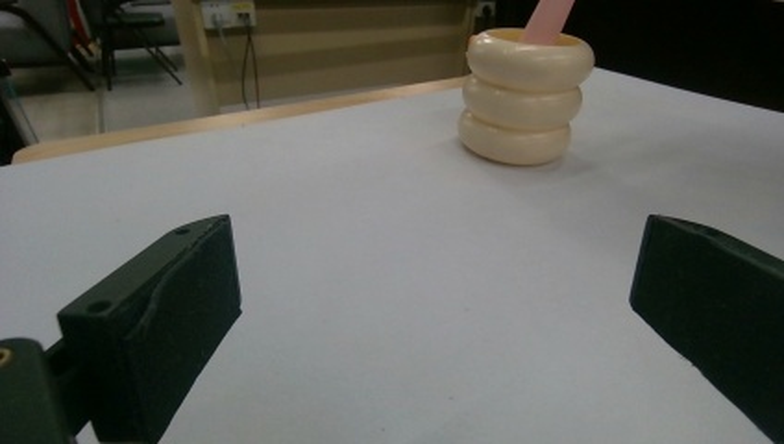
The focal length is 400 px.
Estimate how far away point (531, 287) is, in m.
0.232
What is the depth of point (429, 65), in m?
1.881
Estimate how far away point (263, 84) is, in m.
1.534
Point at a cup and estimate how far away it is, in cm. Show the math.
Pixel: (520, 87)
Edge pixels: (462, 90), (580, 104)
Size in pixels = √((580 - 462)² + (104 - 90)²) = 119 px
Actual size ≈ 9.8 cm
Depth = focal length × actual size / size in pixels = 400 × 9.8 / 119 = 32.9 cm
